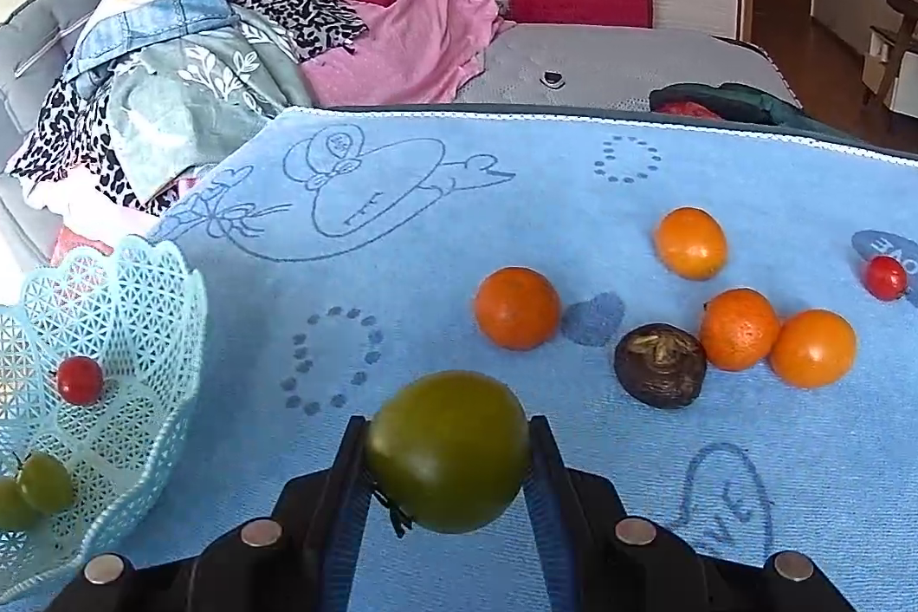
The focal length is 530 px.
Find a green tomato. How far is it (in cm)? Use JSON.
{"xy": [448, 450], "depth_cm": 9.6}
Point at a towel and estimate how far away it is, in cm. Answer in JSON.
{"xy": [854, 511], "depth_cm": 15.7}
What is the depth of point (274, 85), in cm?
89.1
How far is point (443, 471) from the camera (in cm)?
9.5
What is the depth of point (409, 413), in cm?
10.1
